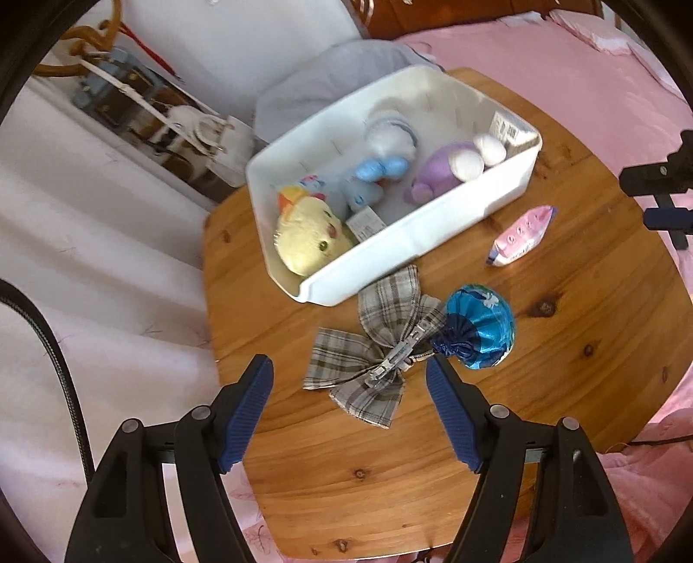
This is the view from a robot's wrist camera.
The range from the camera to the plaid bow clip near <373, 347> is 10.3 inches.
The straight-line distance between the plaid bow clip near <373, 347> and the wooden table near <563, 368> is 8.0 inches.
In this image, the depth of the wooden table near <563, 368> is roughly 7.4 inches.
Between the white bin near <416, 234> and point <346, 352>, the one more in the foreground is the white bin near <416, 234>.
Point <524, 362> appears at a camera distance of 8.2 inches.
